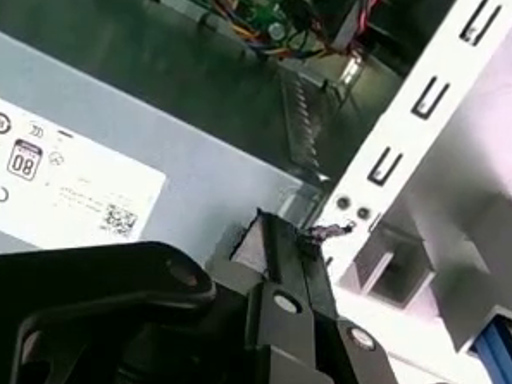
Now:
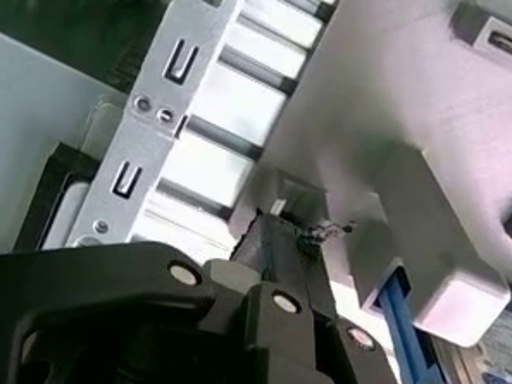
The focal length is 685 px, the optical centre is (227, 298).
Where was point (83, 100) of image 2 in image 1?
[270, 191]
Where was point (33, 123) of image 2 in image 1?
[221, 210]
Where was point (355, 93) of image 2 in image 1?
[458, 149]
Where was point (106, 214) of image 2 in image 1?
hidden
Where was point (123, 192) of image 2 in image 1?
hidden
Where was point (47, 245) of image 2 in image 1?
hidden
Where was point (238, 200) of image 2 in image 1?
hidden
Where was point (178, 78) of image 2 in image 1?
[378, 180]
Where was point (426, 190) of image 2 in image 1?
out of view
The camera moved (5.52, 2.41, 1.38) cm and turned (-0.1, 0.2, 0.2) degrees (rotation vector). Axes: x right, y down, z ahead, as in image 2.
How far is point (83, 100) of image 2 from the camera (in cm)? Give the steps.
Same point in image 1: (270, 191)
Lens distortion: small
Without the rotation = (270, 191) rotated by (0.1, -0.2, -0.2) degrees = (267, 190)
Disparity in x = 267 - 83 = 184 px
Pixels from centre = 267 - 227 = 40 px
Depth = (focal length * move right - pixels from centre * move ahead) / disparity = (685 * 5.52 - 40 * 1.38) / 184 = (3781.2 - 55.2) / 184 = 3726 / 184 = 20.2 cm
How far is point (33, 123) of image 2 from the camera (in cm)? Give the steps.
Same point in image 1: (221, 210)
Lens distortion: small
Without the rotation = (221, 210) rotated by (0.1, -0.2, -0.2) degrees = (218, 209)
Disparity in x = 218 - 33 = 185 px
Pixels from centre = 218 - 227 = -9 px
Depth = (focal length * move right - pixels from centre * move ahead) / disparity = (685 * 5.52 - (-9) * 1.38) / 185 = (3781.2 - (-12.42)) / 185 = 3793.62 / 185 = 20.5 cm
